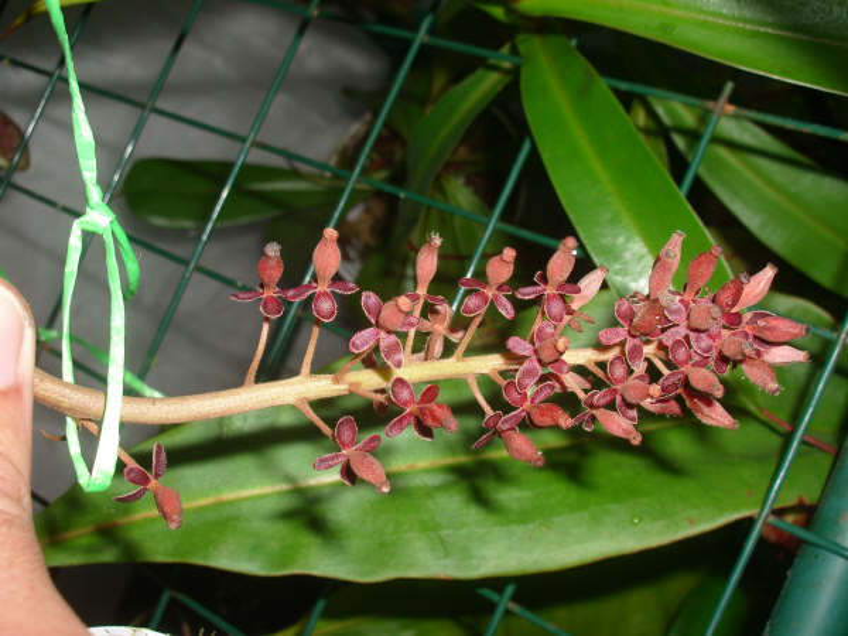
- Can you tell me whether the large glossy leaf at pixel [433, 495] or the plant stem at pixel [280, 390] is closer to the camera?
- It looks like the plant stem is nearer.
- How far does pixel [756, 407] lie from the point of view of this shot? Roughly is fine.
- Approximately 8 in.
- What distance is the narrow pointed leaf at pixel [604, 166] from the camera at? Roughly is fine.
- That's 8 in.
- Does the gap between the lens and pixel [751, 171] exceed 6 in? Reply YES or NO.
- YES.
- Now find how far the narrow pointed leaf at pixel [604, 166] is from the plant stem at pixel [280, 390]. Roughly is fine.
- Somewhere around 3 in.
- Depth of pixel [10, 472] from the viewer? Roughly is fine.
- It's about 5 in away.
